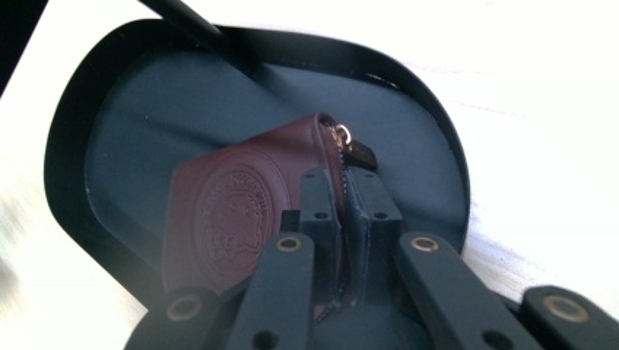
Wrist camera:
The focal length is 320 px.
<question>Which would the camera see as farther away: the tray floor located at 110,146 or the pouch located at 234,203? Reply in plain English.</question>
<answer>The tray floor is farther.</answer>
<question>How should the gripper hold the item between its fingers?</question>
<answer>Grip it gently but firmly across its thin zipped edge, so that it doesn't slip or get creased.</answer>
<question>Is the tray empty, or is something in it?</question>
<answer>It isn't empty; a brown wallet-like item is in it.</answer>
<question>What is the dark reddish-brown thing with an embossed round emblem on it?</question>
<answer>It looks like a leather wallet or small pouch with a zip.</answer>
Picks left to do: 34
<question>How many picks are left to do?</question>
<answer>34 picks</answer>
